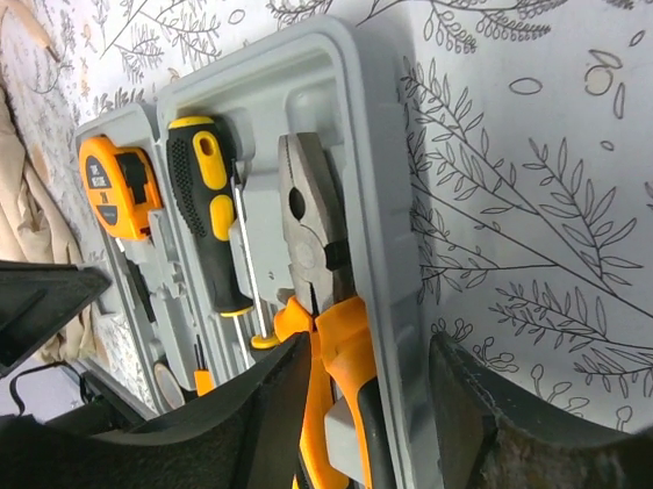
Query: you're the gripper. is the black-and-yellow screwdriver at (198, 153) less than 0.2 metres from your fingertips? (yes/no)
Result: Yes.
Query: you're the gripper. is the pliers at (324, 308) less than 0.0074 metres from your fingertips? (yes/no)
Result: No.
